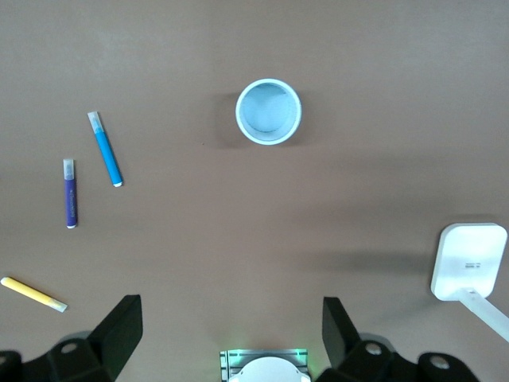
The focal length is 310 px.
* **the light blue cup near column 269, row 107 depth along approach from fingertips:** 371 millimetres
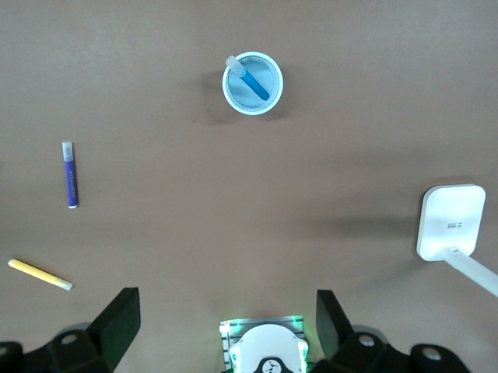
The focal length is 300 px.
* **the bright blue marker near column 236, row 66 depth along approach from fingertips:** 296 millimetres
